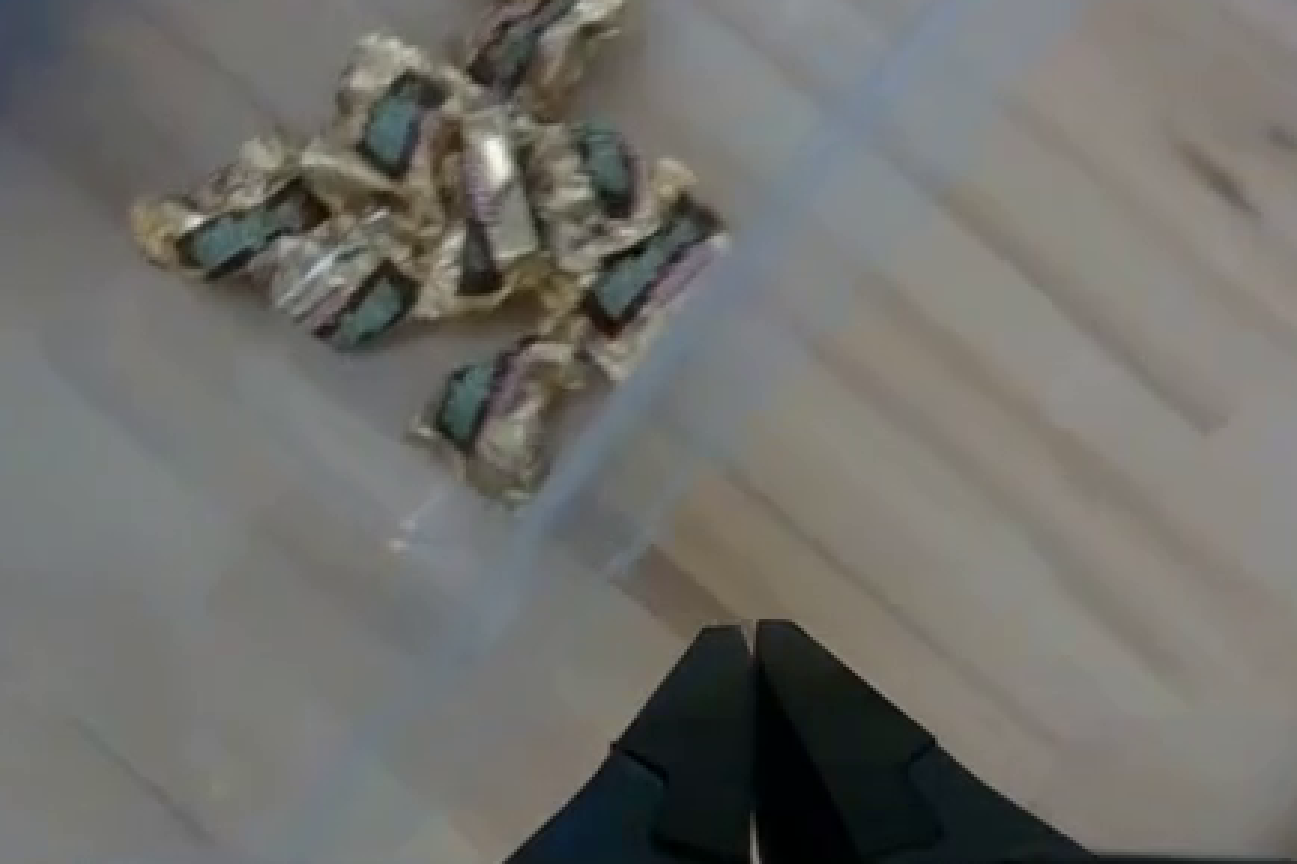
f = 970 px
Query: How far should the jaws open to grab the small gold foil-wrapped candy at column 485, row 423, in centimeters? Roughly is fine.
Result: Approx. 3 centimeters
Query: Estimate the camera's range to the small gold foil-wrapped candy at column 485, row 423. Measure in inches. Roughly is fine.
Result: Approx. 10 inches
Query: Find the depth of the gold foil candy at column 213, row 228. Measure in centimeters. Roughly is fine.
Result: Approx. 26 centimeters
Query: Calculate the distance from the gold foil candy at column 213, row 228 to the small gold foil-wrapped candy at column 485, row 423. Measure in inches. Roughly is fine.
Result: Approx. 4 inches
